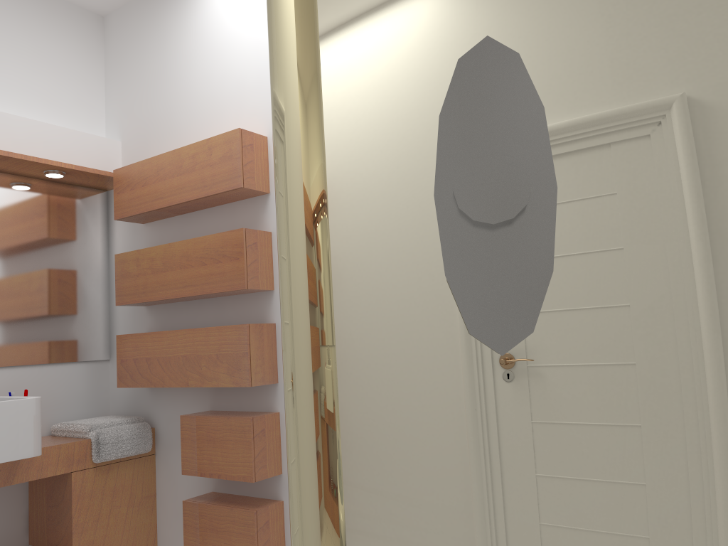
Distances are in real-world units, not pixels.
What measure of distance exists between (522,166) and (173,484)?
3.04 m

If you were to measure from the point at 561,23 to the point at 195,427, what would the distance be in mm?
2607

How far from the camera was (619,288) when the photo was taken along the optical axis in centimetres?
21

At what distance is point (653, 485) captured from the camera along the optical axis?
20cm

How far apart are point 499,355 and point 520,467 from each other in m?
0.04

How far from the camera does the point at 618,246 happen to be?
0.21 m

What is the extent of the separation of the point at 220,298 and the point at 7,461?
1010 millimetres

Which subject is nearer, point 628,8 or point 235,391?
point 628,8

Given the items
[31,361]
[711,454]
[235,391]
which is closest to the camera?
[711,454]

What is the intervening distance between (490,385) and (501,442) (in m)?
0.02

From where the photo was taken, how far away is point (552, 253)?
21 cm

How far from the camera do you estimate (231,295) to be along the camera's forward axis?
2.75m

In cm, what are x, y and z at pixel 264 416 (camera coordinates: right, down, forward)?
(-39, 57, 249)

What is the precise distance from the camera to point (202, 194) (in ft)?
8.70

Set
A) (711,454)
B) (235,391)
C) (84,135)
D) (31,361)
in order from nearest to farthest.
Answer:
1. (711,454)
2. (235,391)
3. (31,361)
4. (84,135)

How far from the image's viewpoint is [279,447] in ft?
8.33

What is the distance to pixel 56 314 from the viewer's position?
3.04 metres

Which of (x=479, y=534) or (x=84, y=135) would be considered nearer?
(x=479, y=534)

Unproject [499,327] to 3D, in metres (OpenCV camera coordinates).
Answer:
(0.04, 0.02, 0.21)

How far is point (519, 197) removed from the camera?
204mm

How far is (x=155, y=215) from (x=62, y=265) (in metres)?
0.57

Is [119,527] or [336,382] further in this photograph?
[119,527]

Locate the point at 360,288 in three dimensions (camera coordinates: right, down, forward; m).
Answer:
(0.00, 0.01, 0.22)
